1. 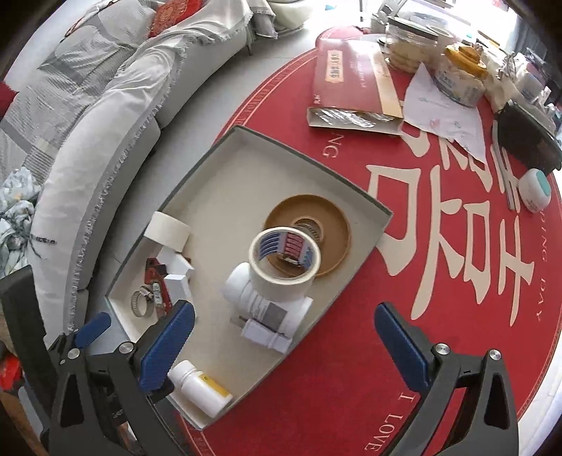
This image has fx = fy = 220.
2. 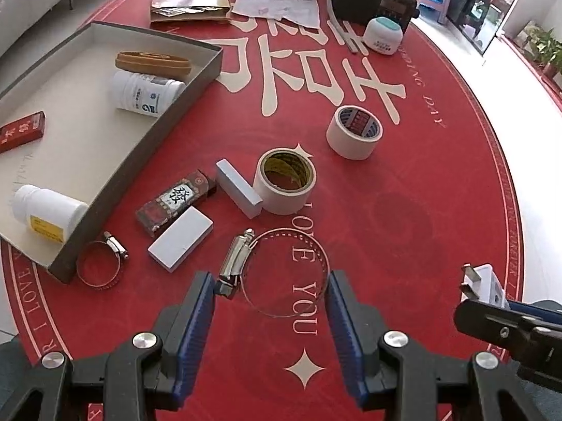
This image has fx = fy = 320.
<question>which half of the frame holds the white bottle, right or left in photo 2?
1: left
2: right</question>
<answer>1</answer>
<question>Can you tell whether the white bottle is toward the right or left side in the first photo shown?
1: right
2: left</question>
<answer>2</answer>
